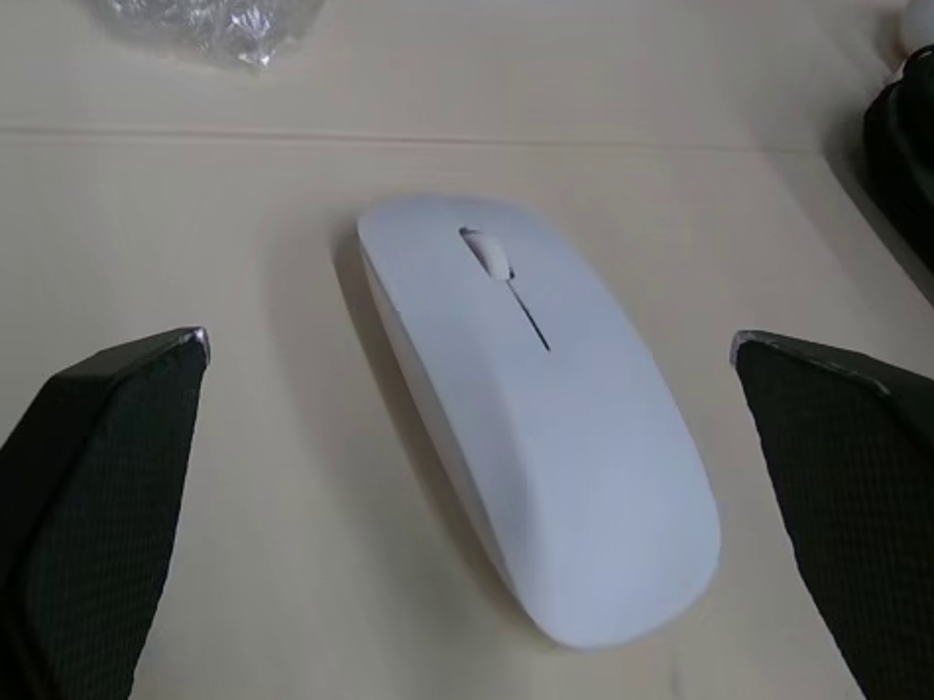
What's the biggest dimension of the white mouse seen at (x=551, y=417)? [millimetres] ~115 millimeters
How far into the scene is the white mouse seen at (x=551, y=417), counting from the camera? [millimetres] ~169 millimeters
